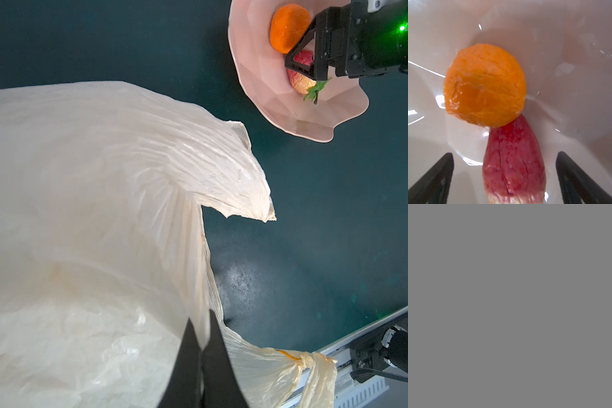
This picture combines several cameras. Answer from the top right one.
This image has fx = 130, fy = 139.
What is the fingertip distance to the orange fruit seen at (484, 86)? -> 0.056 m
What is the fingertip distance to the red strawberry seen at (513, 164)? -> 0.011 m
